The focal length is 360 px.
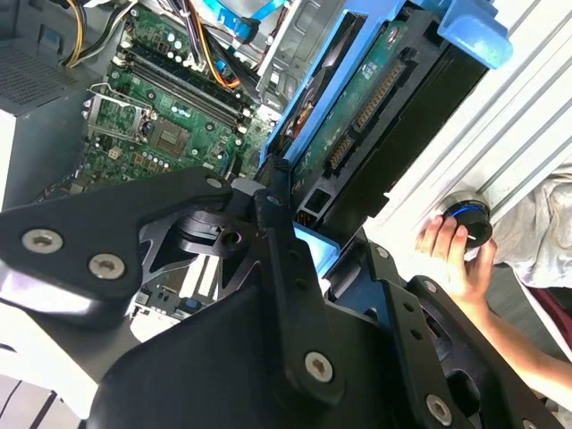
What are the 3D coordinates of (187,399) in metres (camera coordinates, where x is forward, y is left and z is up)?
(0.056, 0.015, -0.029)

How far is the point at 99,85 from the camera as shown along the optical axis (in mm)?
397

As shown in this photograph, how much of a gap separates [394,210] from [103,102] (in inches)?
15.72

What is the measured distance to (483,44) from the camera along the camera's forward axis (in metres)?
0.092

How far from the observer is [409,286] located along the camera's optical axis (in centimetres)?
12.0

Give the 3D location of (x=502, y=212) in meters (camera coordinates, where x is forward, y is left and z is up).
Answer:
(0.495, -0.307, 0.001)

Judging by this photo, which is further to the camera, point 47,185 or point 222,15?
point 47,185

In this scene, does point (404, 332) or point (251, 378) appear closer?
point (251, 378)

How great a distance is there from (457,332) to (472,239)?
1.318 ft

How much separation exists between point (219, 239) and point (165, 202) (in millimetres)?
26

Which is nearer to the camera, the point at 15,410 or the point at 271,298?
the point at 271,298

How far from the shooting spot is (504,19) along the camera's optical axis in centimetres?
37.3

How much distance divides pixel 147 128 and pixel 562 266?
33.33 inches

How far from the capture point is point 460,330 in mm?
102

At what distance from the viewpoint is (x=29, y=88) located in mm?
320

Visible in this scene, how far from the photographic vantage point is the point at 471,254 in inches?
18.59

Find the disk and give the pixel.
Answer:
(375, 107)

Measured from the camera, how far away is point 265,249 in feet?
0.298
